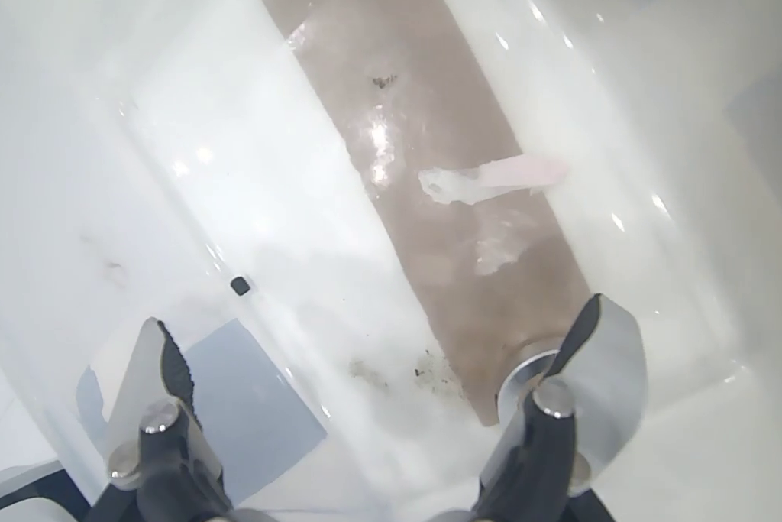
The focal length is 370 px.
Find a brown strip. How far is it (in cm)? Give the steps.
Position in the image: (368, 24)
Edges: (368, 190), (505, 119)
Size in pixels = √((505 − 368)² + (190 − 119)²) = 154 px
Actual size ≈ 5.7 cm
Distance from the camera = focal length × actual size ÷ size in pixels = 370 × 5.7 ÷ 154 = 13.7 cm
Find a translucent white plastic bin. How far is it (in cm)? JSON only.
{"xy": [103, 134], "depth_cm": 18.6}
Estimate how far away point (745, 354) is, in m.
0.124
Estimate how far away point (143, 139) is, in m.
0.180
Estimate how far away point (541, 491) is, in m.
0.067
